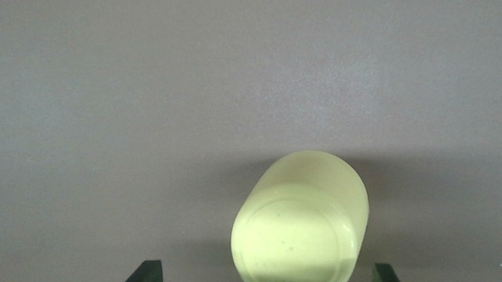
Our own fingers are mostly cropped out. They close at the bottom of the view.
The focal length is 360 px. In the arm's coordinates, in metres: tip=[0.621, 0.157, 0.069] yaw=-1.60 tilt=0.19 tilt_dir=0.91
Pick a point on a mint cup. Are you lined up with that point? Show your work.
Mint cup: pixel (298, 228)
Spot straight below the gripper: (270, 272)
Offset right in the image ≈ 0.014 m
Offset up in the image ≈ 0.022 m
Image right, in the arm's axes = (cos(yaw), sin(yaw)) = (cos(-1.60), sin(-1.60)) = (-0.029, -1.000)
Image up, in the arm's axes = (-sin(yaw), cos(yaw)) = (1.000, -0.029)
Move = offset right × image right + offset up × image up = 0.014 × (-0.029, -1.000) + 0.022 × (1.000, -0.029) = (0.022, -0.015) m
New position = tip + move = (0.621, 0.157) + (0.022, -0.015) = (0.643, 0.142) m
Distance to move = √(0.022² + (-0.015)²) = 0.027 m
Lined up (within 0.02 m)? 0.027 ≥ 0.02, so no
